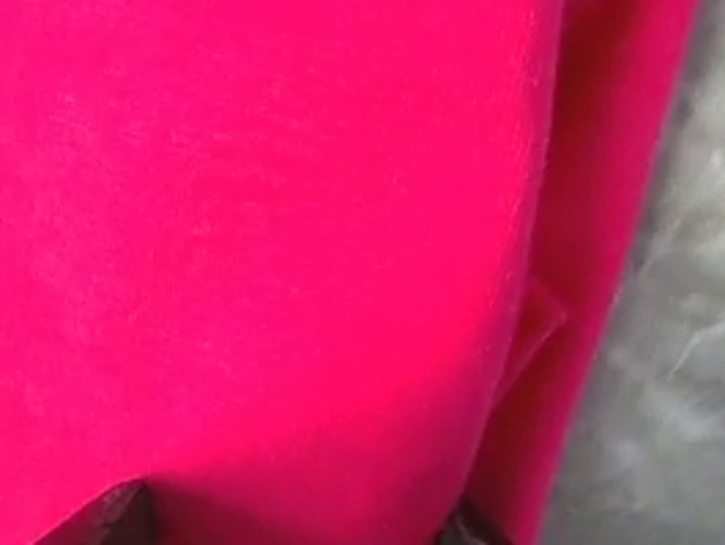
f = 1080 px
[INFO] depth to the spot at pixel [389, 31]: 4.6in.
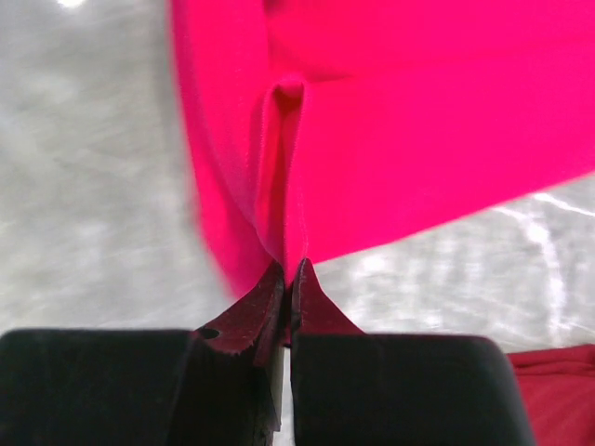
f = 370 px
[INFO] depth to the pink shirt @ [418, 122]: 8.5in.
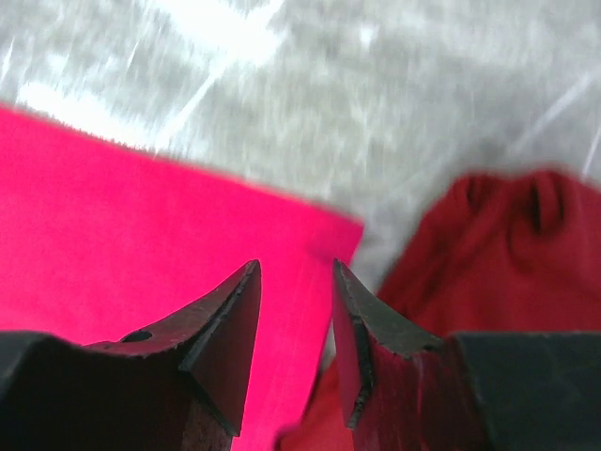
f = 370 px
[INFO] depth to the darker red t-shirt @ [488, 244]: 5.8in.
